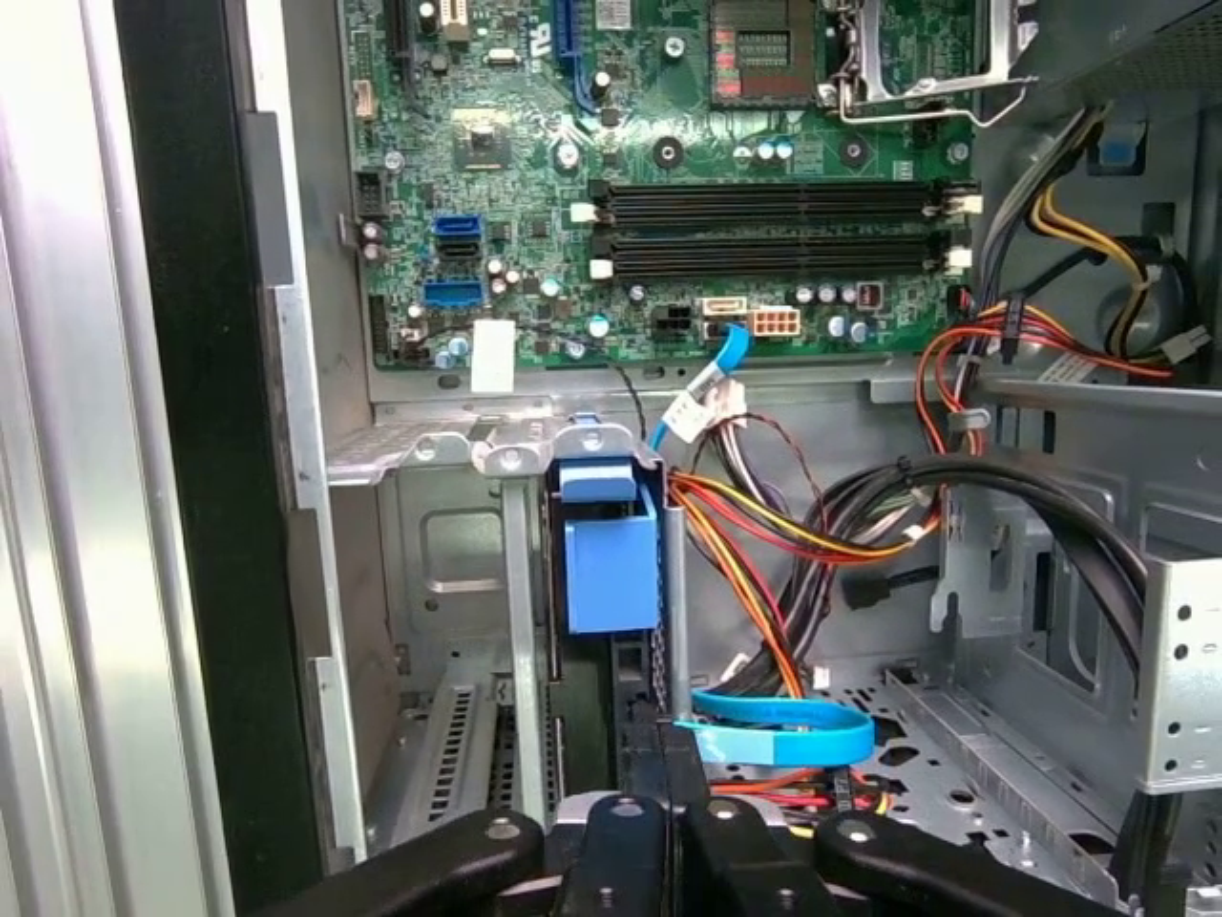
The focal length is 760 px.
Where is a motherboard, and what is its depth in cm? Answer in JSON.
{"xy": [621, 176], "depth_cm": 29.3}
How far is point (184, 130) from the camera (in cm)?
13.5
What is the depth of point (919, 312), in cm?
31.3
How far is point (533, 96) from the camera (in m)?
0.286
